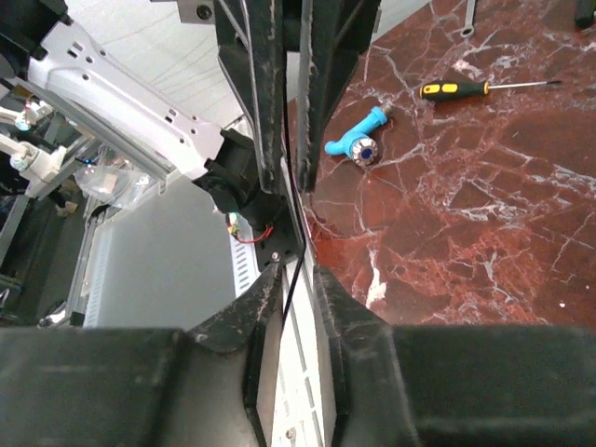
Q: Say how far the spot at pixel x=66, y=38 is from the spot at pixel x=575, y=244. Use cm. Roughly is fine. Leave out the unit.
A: 51
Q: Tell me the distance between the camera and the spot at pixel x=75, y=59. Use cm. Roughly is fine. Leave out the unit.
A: 35
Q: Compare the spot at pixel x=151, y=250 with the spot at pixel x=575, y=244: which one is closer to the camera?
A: spot at pixel x=575, y=244
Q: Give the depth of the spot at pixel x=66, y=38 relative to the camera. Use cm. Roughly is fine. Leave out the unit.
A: 35
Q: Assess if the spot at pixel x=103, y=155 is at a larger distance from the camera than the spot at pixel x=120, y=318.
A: Yes.
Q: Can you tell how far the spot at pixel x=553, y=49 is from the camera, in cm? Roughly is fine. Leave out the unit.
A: 44
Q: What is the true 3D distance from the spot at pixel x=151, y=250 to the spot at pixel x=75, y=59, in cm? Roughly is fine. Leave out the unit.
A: 42
